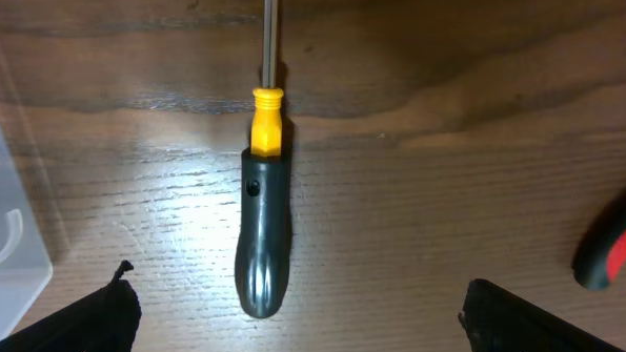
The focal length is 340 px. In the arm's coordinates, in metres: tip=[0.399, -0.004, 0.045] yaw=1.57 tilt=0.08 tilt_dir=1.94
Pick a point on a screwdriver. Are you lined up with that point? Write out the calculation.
Screwdriver: at (264, 243)
Where the gripper would land: (290, 228)
Gap right in the picture ~ -0.010 m
Gap up in the picture ~ -0.003 m
Picture right, in the arm's axes = (cos(yaw), sin(yaw)) = (cos(1.57), sin(1.57)) = (0.001, 1.000)
Picture up, in the arm's axes = (-sin(yaw), cos(yaw)) = (-1.000, 0.001)
Move = gap right * picture right + gap up * picture up = -0.010 * (0.001, 1.000) + (-0.003) * (-1.000, 0.001) = (0.003, -0.010) m
Target = tip + move = (0.399, -0.004) + (0.003, -0.010) = (0.402, -0.014) m
Length of the move = sqrt(0.003**2 + (-0.010)**2) = 0.010 m
Lined up (within 0.02 m)? 0.010 < 0.02, so yes
